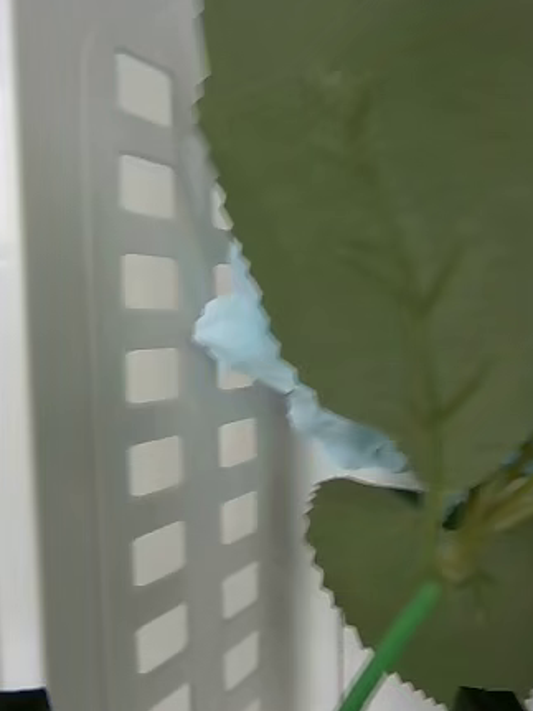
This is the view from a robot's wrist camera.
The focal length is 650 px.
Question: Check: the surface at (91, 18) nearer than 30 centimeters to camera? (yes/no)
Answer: yes

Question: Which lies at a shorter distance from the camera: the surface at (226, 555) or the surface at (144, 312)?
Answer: surface at (144, 312)

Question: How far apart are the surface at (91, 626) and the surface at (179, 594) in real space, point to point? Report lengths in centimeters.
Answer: 3.1

